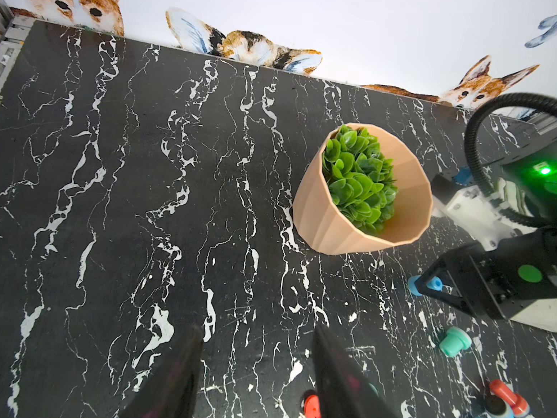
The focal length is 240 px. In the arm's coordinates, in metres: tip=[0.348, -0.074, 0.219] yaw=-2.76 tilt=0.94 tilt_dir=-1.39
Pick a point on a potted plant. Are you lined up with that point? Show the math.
Potted plant: at (340, 226)
Where the gripper would land if it went straight down: (213, 329)
Gap right in the image ≈ 0.106 m
Gap up in the image ≈ 0.084 m
Image right, in the arm's axes = (cos(yaw), sin(yaw)) = (cos(-2.76), sin(-2.76)) = (-0.928, -0.372)
Image up, in the arm's axes = (-sin(yaw), cos(yaw)) = (0.372, -0.928)
Move = gap right × image right + gap up × image up = 0.106 × (-0.928, -0.372) + 0.084 × (0.372, -0.928) = (-0.067, -0.117) m
Goal = tip + move = (0.348, -0.074) + (-0.067, -0.117) = (0.281, -0.191) m
Length of the move = √((-0.067)² + (-0.117)²) = 0.135 m
Lined up (within 0.02 m)? 0.135 ≥ 0.02, so no
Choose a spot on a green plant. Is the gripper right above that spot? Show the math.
Green plant: at (357, 169)
Where the gripper would land if it went straight down: (213, 329)
Gap right in the image ≈ 0.120 m
Gap up in the image ≈ 0.134 m
Image right, in the arm's axes = (cos(yaw), sin(yaw)) = (cos(-2.76), sin(-2.76)) = (-0.928, -0.372)
Image up, in the arm's axes = (-sin(yaw), cos(yaw)) = (0.372, -0.928)
Move = gap right × image right + gap up × image up = 0.120 × (-0.928, -0.372) + 0.134 × (0.372, -0.928) = (-0.062, -0.169) m
Goal = tip + move = (0.348, -0.074) + (-0.062, -0.169) = (0.286, -0.243) m
Length of the move = √((-0.062)² + (-0.169)²) = 0.180 m
Lined up (within 0.02 m)? 0.180 ≥ 0.02, so no
